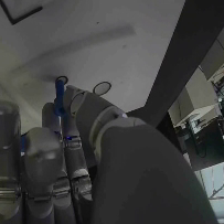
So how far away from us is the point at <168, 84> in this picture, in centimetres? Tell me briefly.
Roughly 25.2 centimetres.

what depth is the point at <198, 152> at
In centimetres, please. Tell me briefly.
Somewhere near 150.7 centimetres.

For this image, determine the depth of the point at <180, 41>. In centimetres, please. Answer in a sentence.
It's roughly 16.7 centimetres from the lens.

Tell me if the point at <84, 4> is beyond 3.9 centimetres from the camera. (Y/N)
Y

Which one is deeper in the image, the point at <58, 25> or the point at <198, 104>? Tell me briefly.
Probably the point at <198, 104>.

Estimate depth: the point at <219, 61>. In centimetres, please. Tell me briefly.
Approximately 85.3 centimetres.

